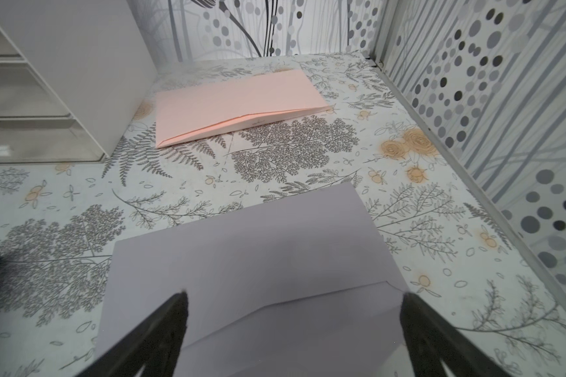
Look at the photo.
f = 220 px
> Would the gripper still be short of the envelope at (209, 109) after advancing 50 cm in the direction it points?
No.
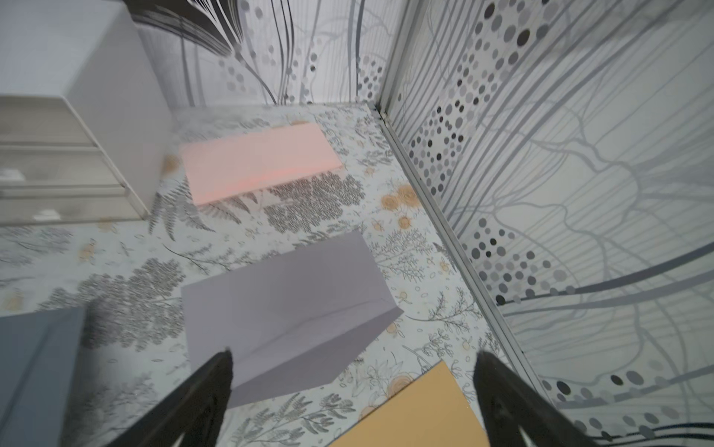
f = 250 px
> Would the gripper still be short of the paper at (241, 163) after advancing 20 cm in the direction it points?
Yes.
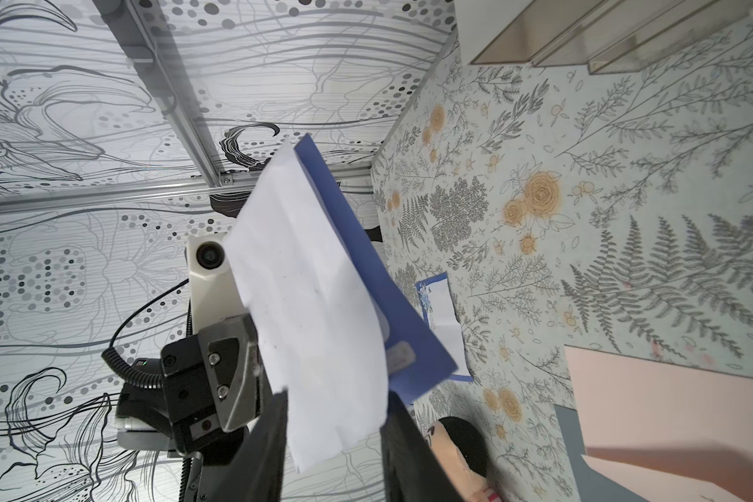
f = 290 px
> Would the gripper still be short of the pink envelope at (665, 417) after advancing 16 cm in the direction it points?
No.
